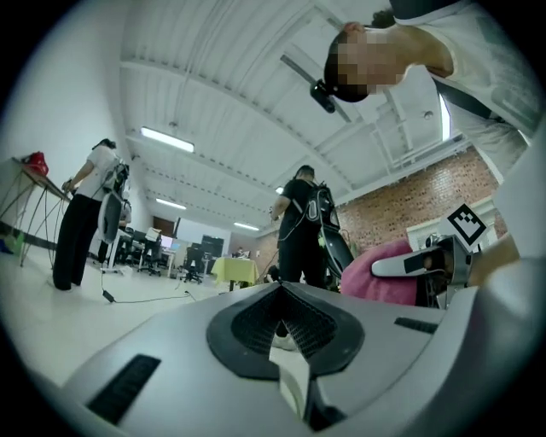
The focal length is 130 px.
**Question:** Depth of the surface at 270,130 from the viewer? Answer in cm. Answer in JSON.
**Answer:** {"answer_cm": 217.2}

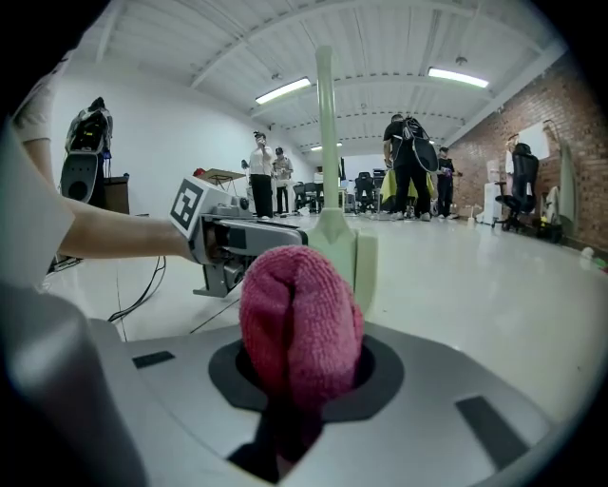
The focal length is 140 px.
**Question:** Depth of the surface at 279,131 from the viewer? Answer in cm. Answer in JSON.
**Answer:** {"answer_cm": 397.6}

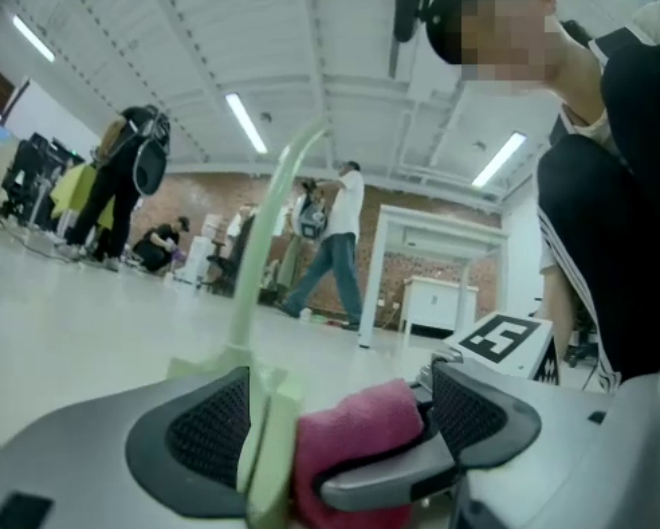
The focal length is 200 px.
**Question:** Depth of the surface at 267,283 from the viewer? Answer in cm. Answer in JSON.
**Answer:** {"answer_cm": 280.1}

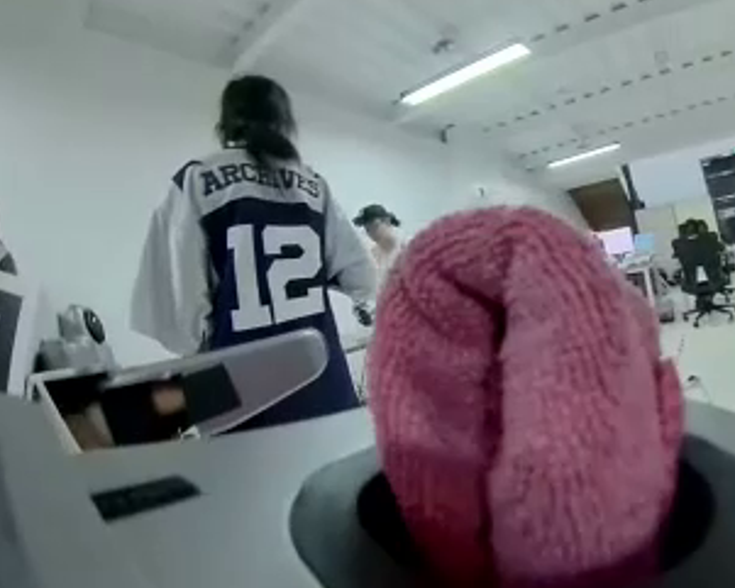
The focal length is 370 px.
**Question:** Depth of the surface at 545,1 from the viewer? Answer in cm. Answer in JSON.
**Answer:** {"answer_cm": 189.3}

